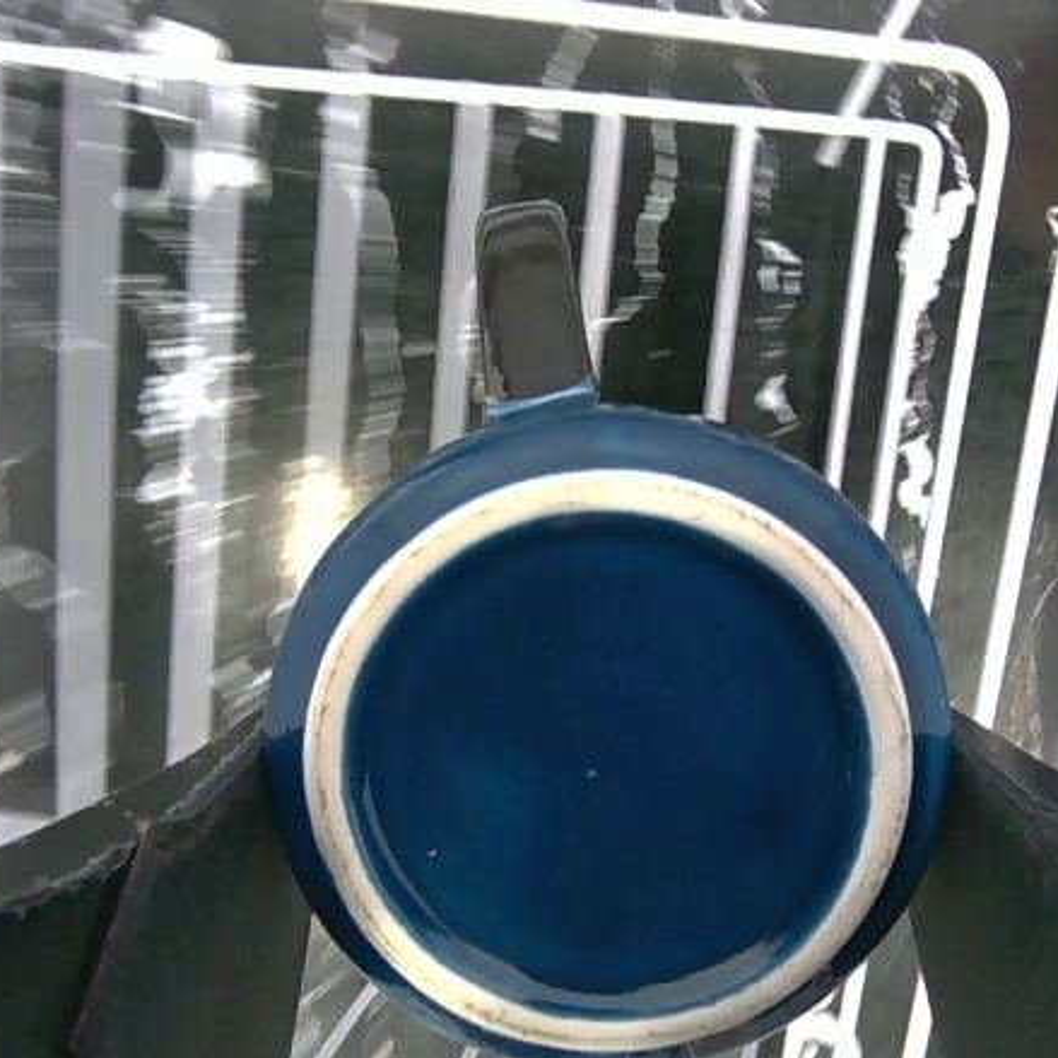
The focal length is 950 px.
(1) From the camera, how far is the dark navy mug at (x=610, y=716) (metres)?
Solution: Around 0.111 metres.
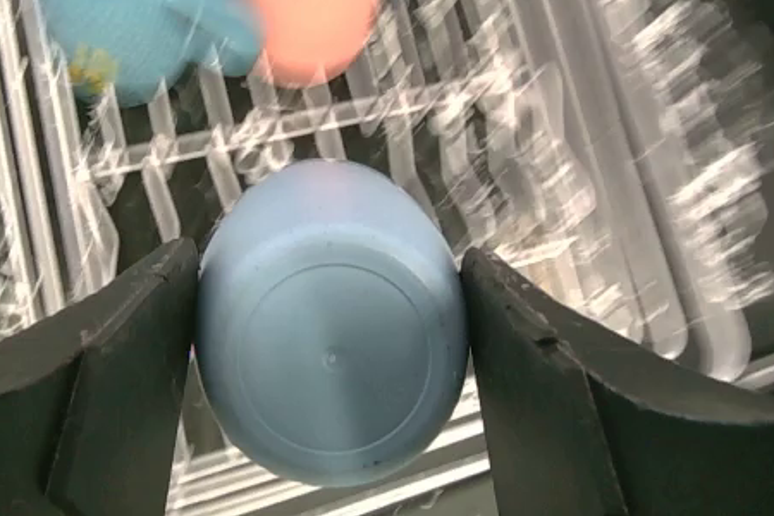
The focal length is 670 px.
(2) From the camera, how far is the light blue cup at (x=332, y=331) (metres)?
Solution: Around 0.125 metres.
